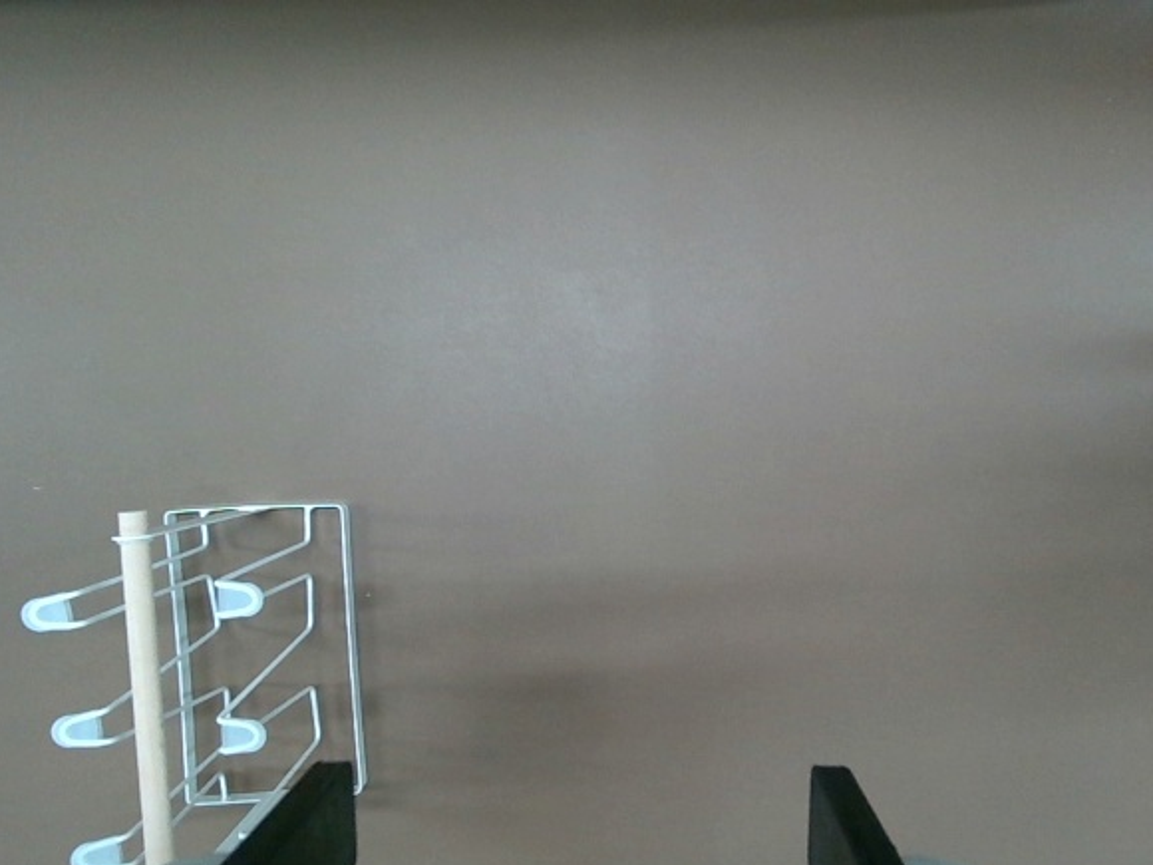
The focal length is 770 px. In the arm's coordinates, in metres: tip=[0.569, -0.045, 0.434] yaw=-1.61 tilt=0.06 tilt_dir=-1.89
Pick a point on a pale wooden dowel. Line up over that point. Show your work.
Pale wooden dowel: at (136, 547)
Spot straight below the gripper: (589, 509)
Error right in the image ≈ -0.243 m
Error up in the image ≈ 0.009 m (measured in the arm's xy plane; from this camera angle, the point appears below the landing spot)
Image right, in the arm's axes = (cos(yaw), sin(yaw)) = (cos(-1.61), sin(-1.61)) = (-0.039, -0.999)
Image up, in the arm's axes = (-sin(yaw), cos(yaw)) = (0.999, -0.039)
Move = error right · image right + error up · image up = -0.243 · (-0.039, -0.999) + 0.009 · (0.999, -0.039) = (0.018, 0.242) m
Goal = tip + move = (0.569, -0.045) + (0.018, 0.242) = (0.587, 0.197) m
Distance to move = √(0.018² + 0.242²) = 0.243 m
Lined up before moving (within 0.02 m)? 0.243 ≥ 0.02, so no
